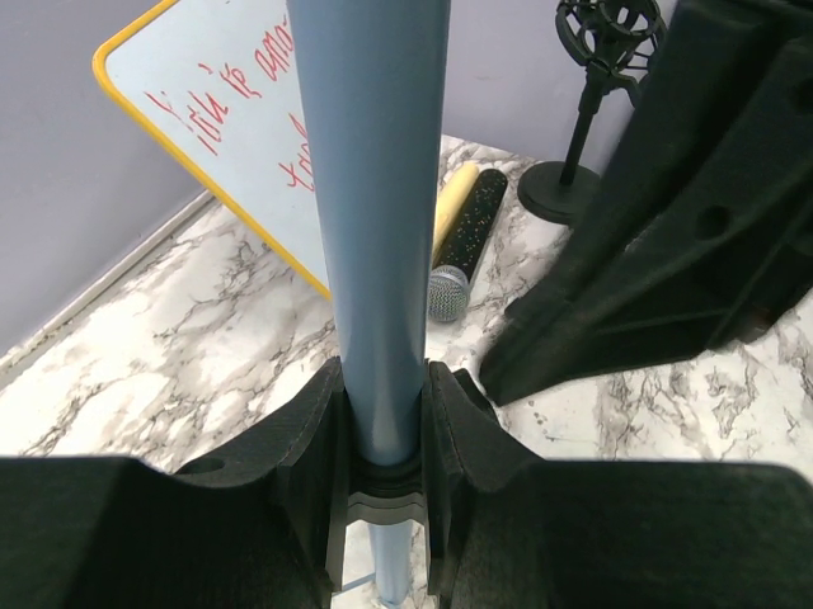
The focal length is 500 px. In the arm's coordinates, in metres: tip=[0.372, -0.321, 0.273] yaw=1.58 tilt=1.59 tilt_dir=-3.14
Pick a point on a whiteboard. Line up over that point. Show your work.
Whiteboard: pixel (201, 70)
Where the gripper would land: (393, 581)
Offset right in the picture ≈ -0.158 m
Offset up in the picture ≈ 0.321 m
Picture right, in the arm's axes = (cos(yaw), sin(yaw)) = (cos(1.58), sin(1.58)) = (-0.009, 1.000)
Picture up, in the arm's axes = (-sin(yaw), cos(yaw)) = (-1.000, -0.009)
Move = offset right × picture right + offset up × picture up = -0.158 × (-0.009, 1.000) + 0.321 × (-1.000, -0.009) = (-0.320, -0.161) m
New position = tip + move = (0.372, -0.321) + (-0.320, -0.161) = (0.052, -0.482) m
Distance to move = √((-0.320)² + (-0.161)²) = 0.358 m
Lined up before the move (within 0.02 m)? 0.358 ≥ 0.02, so no
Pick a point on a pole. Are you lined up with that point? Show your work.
Pole: pixel (371, 56)
Where the gripper would land: (393, 581)
Offset right in the picture ≈ 0.000 m
Offset up in the picture ≈ -0.024 m (measured parallel to the ground, though from here the point appears above the landing spot)
Picture right, in the arm's axes = (cos(yaw), sin(yaw)) = (cos(1.58), sin(1.58)) = (-0.009, 1.000)
Picture up, in the arm's axes = (-sin(yaw), cos(yaw)) = (-1.000, -0.009)
Move = offset right × picture right + offset up × picture up = 0.000 × (-0.009, 1.000) + (-0.024) × (-1.000, -0.009) = (0.024, 0.000) m
New position = tip + move = (0.372, -0.321) + (0.024, 0.000) = (0.396, -0.321) m
Distance to move = √(0.024² + 0.000²) = 0.024 m
Lined up (within 0.02 m)? 0.024 ≥ 0.02, so no
